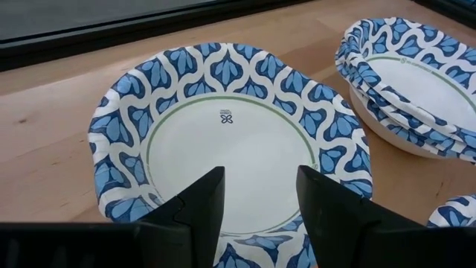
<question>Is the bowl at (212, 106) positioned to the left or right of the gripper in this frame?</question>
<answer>left</answer>
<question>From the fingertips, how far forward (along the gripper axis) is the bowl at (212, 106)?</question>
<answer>around 12.5 centimeters</answer>
